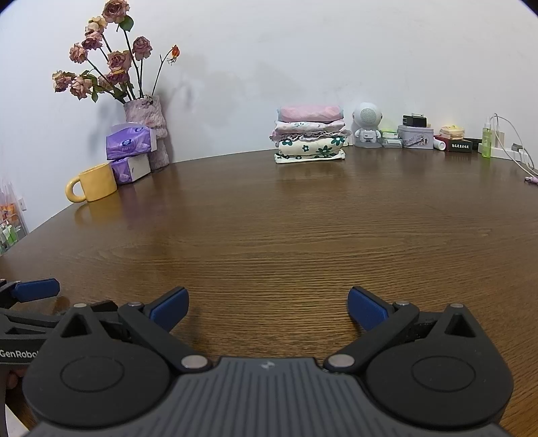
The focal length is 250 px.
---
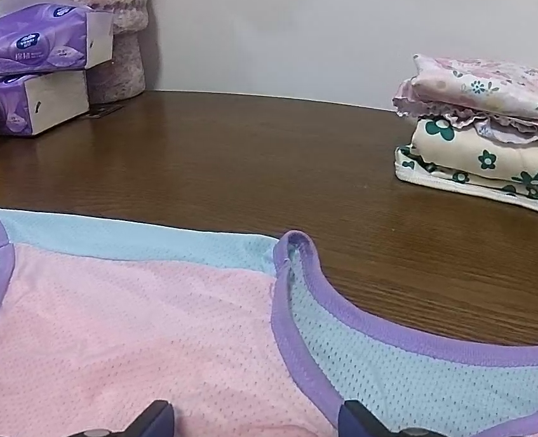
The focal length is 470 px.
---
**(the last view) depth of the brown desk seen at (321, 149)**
42.5 cm.

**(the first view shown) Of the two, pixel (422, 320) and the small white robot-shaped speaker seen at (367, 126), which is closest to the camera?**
Pixel (422, 320).

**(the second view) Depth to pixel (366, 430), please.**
10.0 cm.

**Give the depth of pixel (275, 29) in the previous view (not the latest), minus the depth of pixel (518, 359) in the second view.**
40.5 cm.

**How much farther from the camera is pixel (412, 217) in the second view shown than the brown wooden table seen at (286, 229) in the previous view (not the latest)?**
4.3 cm.

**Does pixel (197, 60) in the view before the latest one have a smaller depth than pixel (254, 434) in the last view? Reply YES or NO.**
NO.

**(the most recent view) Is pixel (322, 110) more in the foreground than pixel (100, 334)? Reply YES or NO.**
NO.

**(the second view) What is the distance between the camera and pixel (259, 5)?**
58.0 cm.

